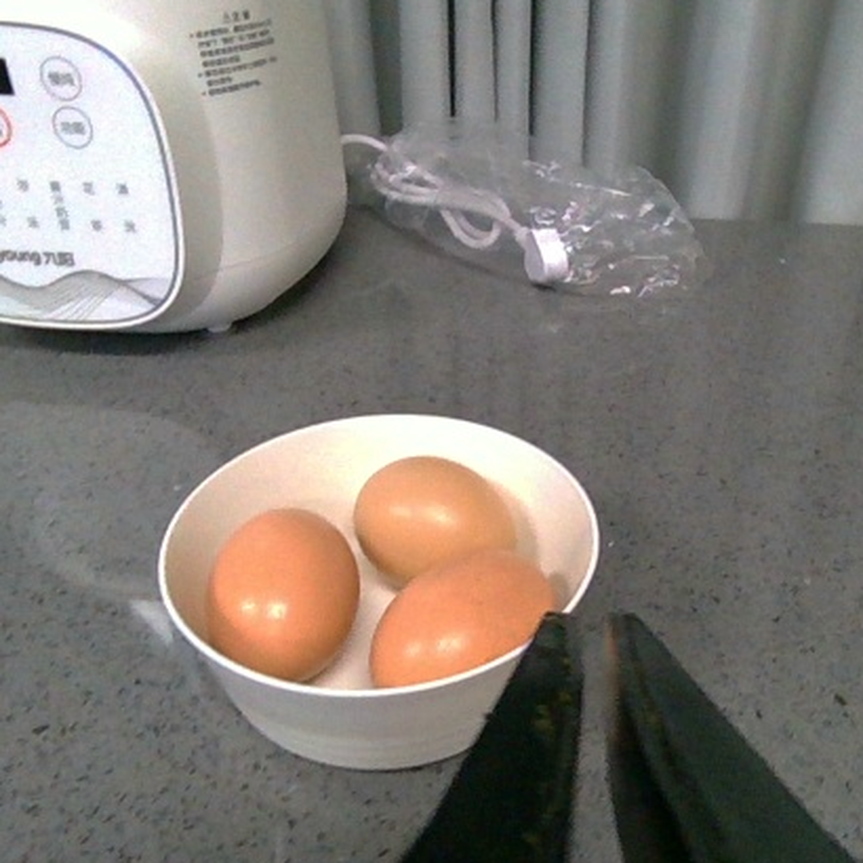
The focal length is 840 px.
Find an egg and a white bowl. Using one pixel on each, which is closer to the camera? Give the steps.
Egg: pixel (285, 590), depth ≈ 22.2 cm
White bowl: pixel (331, 720), depth ≈ 19.3 cm
Compare the depths: 19.3 < 22.2
Closer: white bowl
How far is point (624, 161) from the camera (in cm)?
61.4
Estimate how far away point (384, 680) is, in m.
0.21
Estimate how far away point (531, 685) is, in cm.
8.3
